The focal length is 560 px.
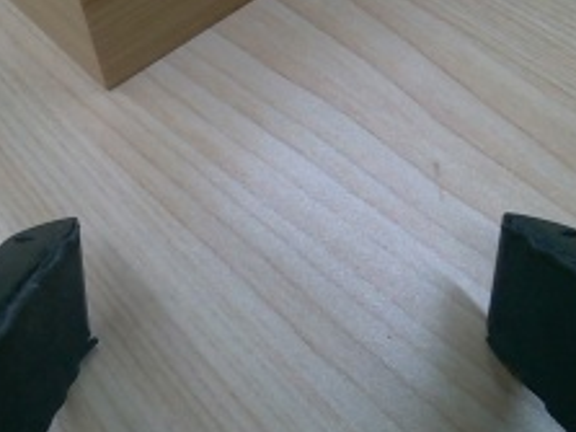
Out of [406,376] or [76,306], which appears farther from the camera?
[406,376]

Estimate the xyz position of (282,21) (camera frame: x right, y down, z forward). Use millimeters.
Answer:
(-2, -49, 142)

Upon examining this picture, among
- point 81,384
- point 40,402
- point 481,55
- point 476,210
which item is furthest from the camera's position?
point 481,55

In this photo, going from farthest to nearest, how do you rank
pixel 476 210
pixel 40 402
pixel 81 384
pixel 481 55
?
pixel 481 55 > pixel 476 210 > pixel 81 384 > pixel 40 402

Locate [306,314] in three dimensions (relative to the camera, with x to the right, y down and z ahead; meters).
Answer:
(0.003, 0.018, 0.105)

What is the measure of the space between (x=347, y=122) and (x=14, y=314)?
85 millimetres

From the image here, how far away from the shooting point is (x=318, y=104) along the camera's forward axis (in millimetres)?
130

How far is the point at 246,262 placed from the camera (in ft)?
0.359

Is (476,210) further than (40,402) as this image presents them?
Yes

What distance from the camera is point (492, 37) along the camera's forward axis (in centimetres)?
14.4

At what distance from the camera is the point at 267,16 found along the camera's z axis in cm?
14.3

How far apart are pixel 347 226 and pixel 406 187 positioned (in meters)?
0.016

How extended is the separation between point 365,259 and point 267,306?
2.2 cm

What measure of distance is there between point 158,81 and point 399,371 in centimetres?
8.2

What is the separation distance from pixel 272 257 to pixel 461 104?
5.9cm

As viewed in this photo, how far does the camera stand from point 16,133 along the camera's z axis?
4.73 inches

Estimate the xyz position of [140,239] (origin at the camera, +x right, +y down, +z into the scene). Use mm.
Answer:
(-29, 5, 110)

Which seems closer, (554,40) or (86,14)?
(86,14)

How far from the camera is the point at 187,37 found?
5.34 inches

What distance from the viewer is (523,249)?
83 millimetres

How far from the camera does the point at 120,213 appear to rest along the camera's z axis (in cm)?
11.2

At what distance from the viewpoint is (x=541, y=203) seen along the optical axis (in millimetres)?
121

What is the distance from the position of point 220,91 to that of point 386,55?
4.2 cm
